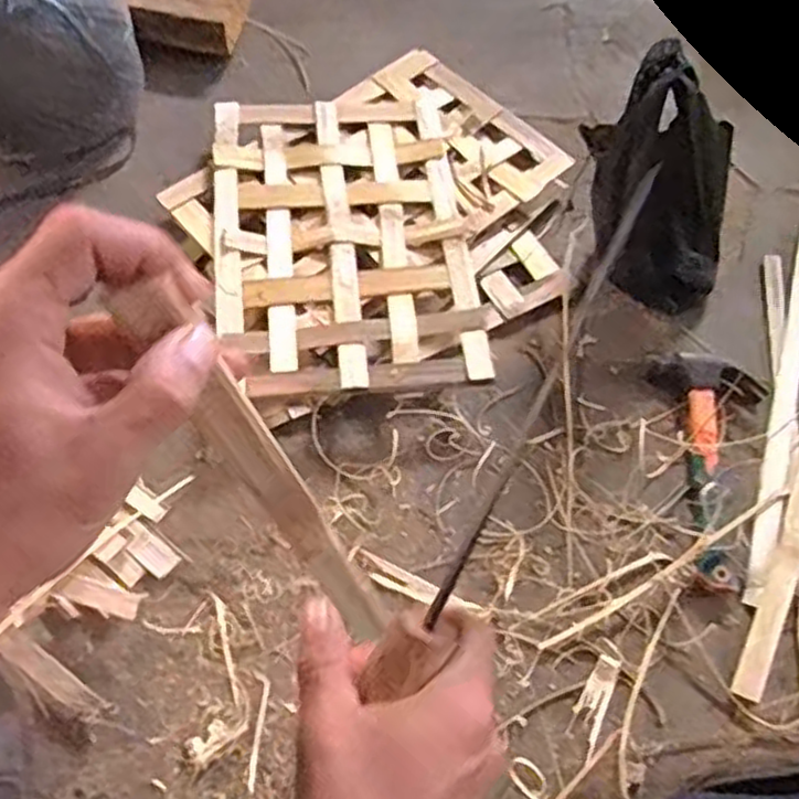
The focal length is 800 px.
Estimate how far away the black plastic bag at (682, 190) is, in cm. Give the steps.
Edge pixels: (655, 42), (691, 313)
Physical size: about 23.7 cm
Size in the image = sqrt((691 - 655)^2 + (313 - 42)^2) = 273 px
Depth = focal length * physical size / size in the image = 800 * 23.7 / 273 = 69.5 cm
